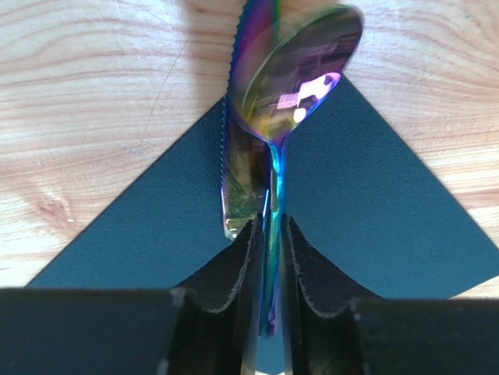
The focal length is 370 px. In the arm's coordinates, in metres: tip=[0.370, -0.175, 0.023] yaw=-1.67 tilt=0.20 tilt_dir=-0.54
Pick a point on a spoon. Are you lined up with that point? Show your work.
Spoon: at (297, 77)
Where the gripper would land: (270, 205)
Gap right in the image: about 0.009 m
Gap up in the image: about 0.060 m
Image right, in the arm's axes = (cos(yaw), sin(yaw)) = (cos(-1.67), sin(-1.67)) = (-0.099, -0.995)
Image up, in the arm's axes = (-sin(yaw), cos(yaw)) = (0.995, -0.099)
Move = gap right * image right + gap up * image up = 0.009 * (-0.099, -0.995) + 0.060 * (0.995, -0.099) = (0.059, -0.015) m
New position = tip + move = (0.370, -0.175) + (0.059, -0.015) = (0.429, -0.190) m
Distance to move = sqrt(0.059^2 + (-0.015)^2) = 0.061 m
Lined up (within 0.02 m)? 0.061 >= 0.02, so no
